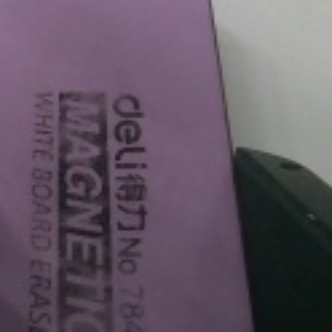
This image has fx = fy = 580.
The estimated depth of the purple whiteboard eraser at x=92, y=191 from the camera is 3.4 inches.
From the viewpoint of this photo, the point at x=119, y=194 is 3.4 inches away.
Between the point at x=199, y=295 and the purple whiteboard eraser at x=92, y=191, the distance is 0.8 inches.
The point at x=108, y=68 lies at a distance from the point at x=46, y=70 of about 0.4 inches.
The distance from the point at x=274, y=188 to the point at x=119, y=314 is 1.1 inches.
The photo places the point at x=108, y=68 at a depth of 3.7 inches.
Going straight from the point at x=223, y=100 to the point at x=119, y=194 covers 0.9 inches.
